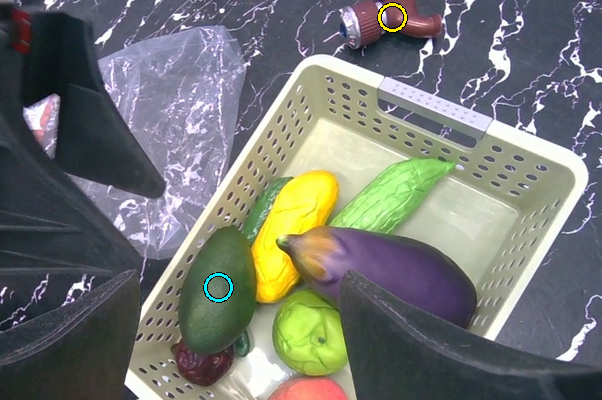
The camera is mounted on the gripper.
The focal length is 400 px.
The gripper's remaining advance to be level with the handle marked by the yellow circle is 11.9 inches.
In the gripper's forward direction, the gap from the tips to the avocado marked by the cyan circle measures 2.8 inches.
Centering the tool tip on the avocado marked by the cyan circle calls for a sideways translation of 0.6 inches to the left.
